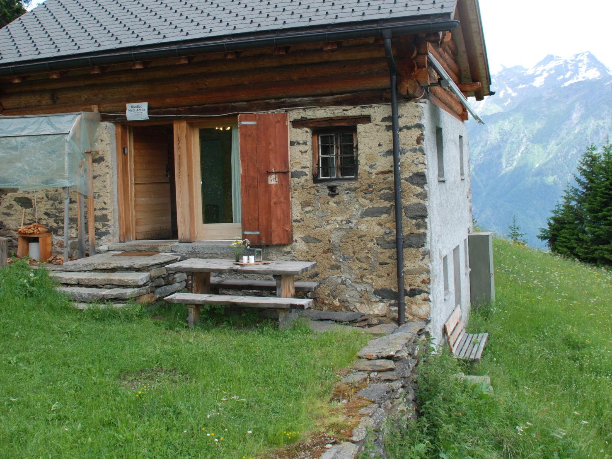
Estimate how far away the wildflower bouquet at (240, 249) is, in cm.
750.8
